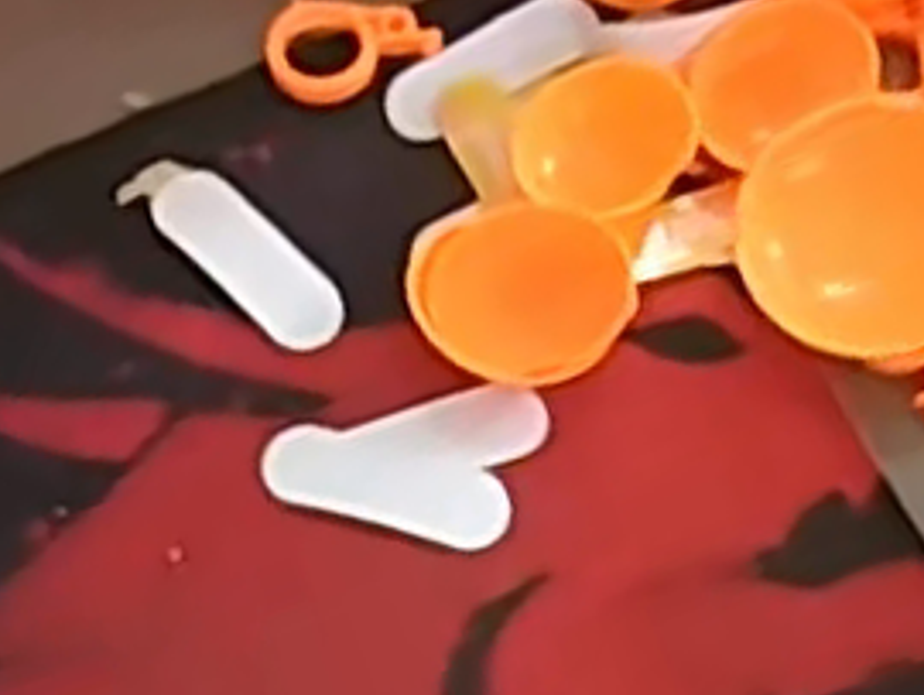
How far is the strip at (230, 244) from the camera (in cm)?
43.8
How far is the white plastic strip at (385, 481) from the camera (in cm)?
41.3
